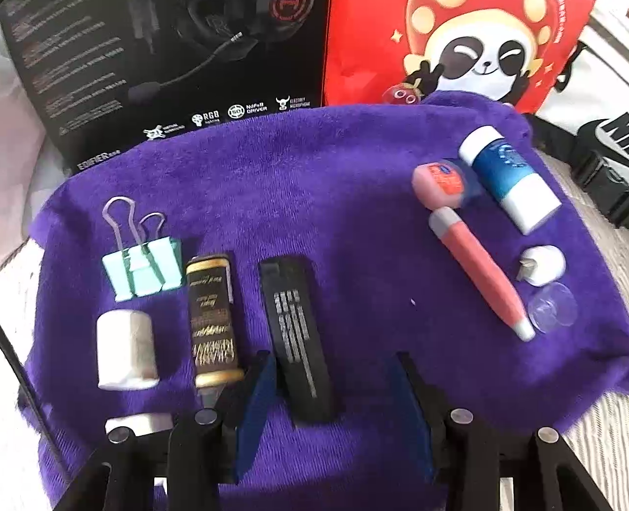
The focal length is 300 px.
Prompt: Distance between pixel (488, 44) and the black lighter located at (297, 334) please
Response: 0.236 m

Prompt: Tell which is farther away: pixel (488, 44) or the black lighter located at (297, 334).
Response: pixel (488, 44)

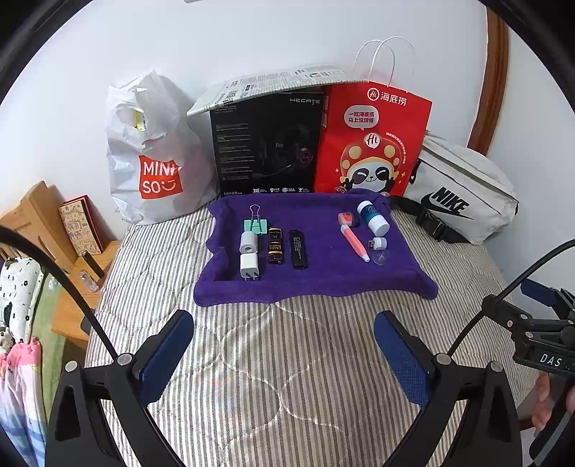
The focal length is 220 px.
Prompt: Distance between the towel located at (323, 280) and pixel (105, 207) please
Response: 0.696 m

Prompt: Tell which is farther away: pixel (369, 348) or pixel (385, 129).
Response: pixel (385, 129)

